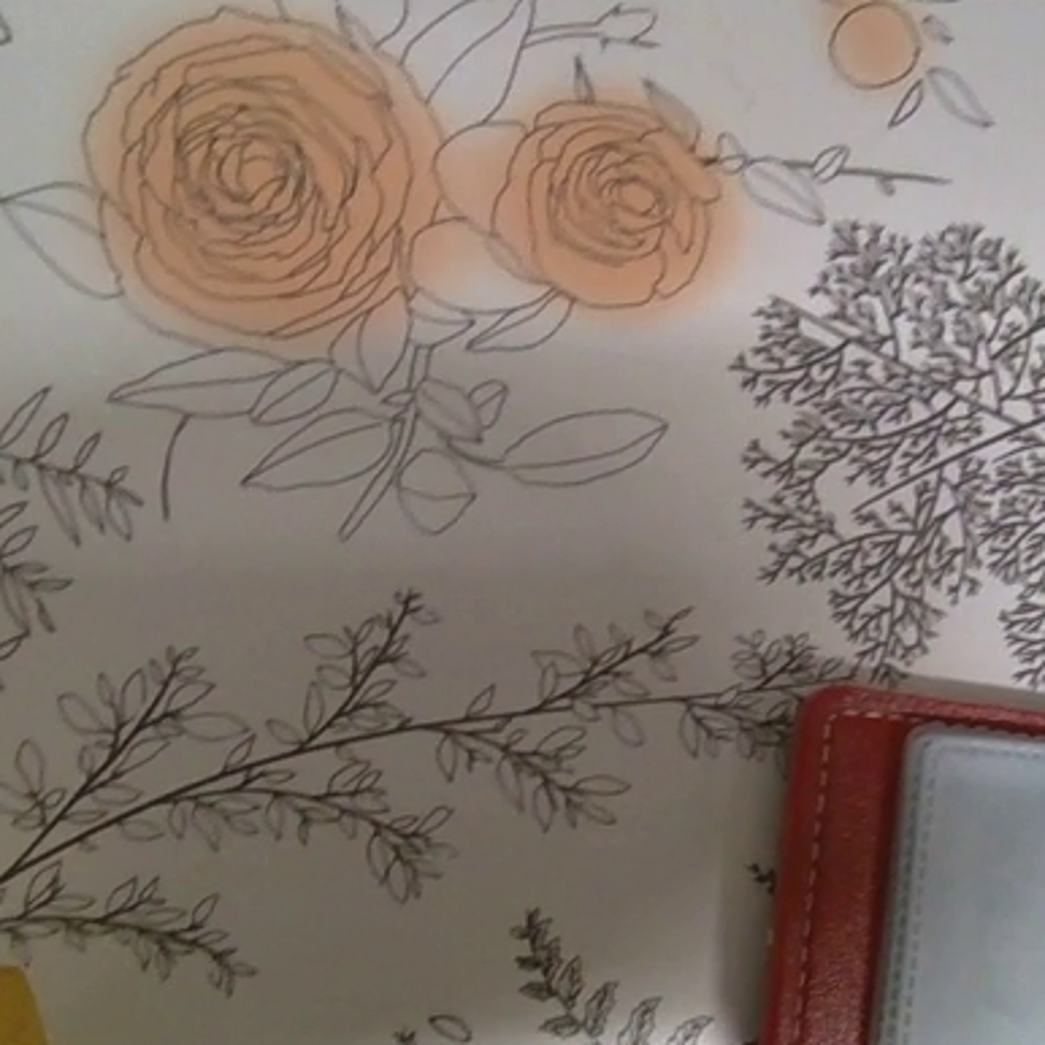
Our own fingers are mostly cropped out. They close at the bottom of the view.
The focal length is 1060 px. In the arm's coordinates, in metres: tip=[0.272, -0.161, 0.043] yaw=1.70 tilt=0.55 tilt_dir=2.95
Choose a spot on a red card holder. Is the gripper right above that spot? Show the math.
Red card holder: at (848, 748)
Spot straight below the gripper: (510, 932)
Error right in the picture ~ 0.040 m
Error up in the picture ~ 0.021 m
Picture right, in the arm's axes = (cos(yaw), sin(yaw)) = (cos(1.70), sin(1.70)) = (-0.129, 0.992)
Picture up, in the arm's axes = (-sin(yaw), cos(yaw)) = (-0.992, -0.129)
Move = error right * picture right + error up * picture up = 0.040 * (-0.129, 0.992) + 0.021 * (-0.992, -0.129) = (-0.026, 0.037) m
New position = tip + move = (0.272, -0.161) + (-0.026, 0.037) = (0.246, -0.124) m
Distance to move = sqrt((-0.026)**2 + 0.037**2) = 0.045 m
Lined up (within 0.02 m)? 0.045 >= 0.02, so no
